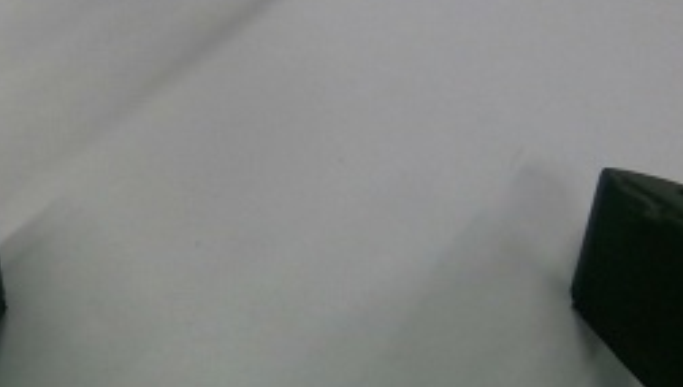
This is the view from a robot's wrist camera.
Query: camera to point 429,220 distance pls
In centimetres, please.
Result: Looks like 10.7 cm.
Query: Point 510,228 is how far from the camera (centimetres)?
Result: Close to 10.9 cm.
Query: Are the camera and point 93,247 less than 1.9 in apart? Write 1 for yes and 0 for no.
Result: 0
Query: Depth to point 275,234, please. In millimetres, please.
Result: I'd estimate 101 mm.
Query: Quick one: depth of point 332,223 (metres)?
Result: Close to 0.104 m.
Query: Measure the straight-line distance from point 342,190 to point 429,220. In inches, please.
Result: The distance is about 0.6 in.
